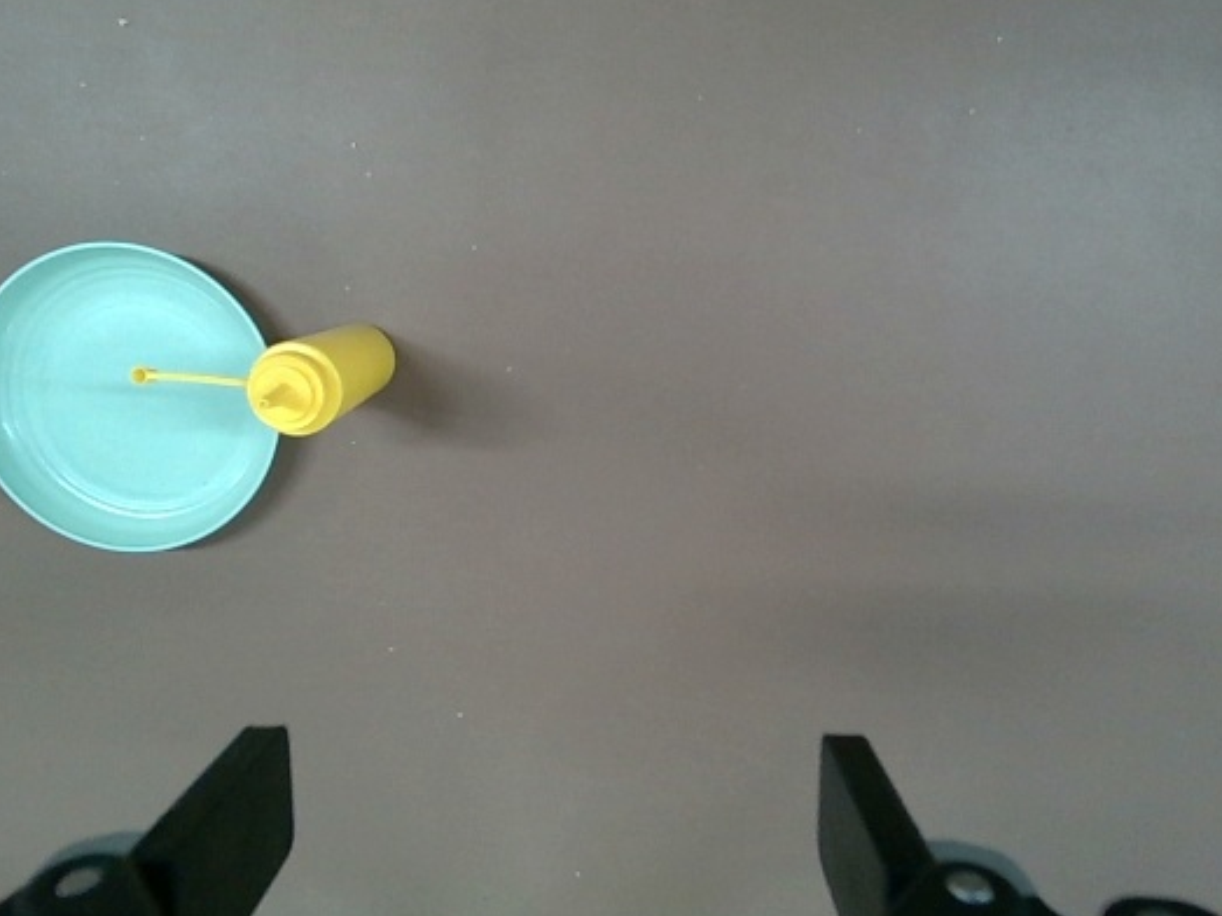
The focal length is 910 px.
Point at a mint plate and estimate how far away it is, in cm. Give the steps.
Location: (115, 400)
Opposite edges: (97, 244), (137, 552)
Size in pixels = √((137 - 97)² + (552 - 244)²) = 311 px
Actual size ≈ 19.9 cm
Distance from the camera = focal length × actual size / size in pixels = 910 × 19.9 / 311 = 58.2 cm
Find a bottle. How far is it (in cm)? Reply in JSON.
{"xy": [321, 379], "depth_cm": 44.1}
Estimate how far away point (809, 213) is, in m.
0.581
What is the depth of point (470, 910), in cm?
66.8
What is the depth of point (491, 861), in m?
0.661
